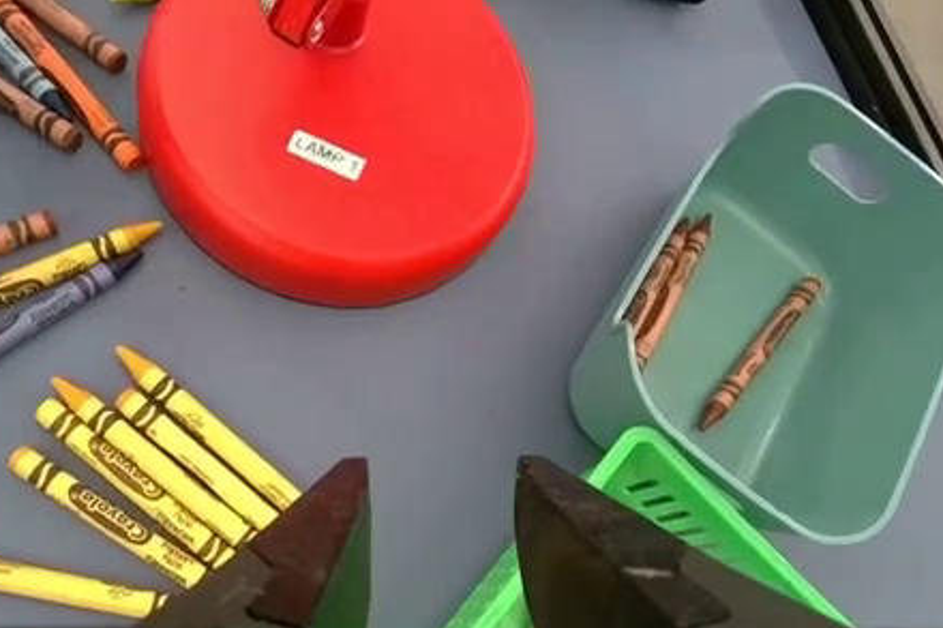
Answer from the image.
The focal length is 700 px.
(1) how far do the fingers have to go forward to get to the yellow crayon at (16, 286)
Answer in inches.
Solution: 4.9 in.
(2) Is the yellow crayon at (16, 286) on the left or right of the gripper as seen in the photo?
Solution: Left.
